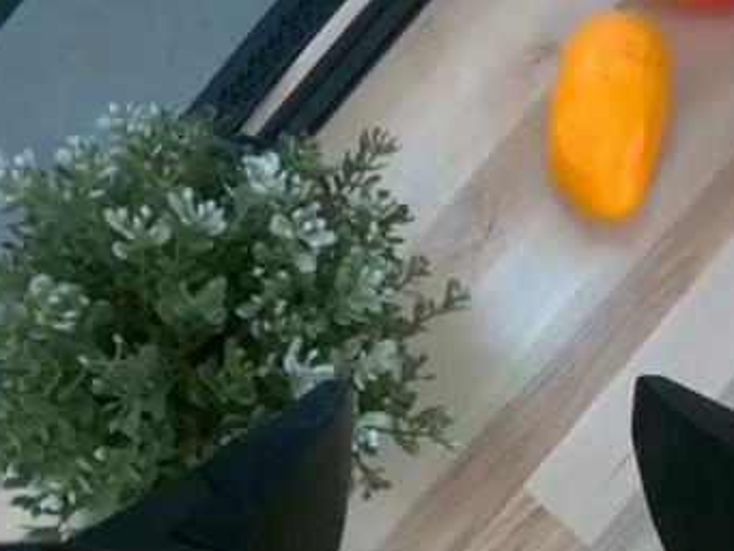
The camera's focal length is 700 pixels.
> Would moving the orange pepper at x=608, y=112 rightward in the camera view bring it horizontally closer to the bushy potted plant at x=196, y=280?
No
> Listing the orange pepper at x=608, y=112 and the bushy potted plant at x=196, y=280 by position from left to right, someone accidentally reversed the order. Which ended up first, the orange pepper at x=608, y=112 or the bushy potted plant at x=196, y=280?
The orange pepper
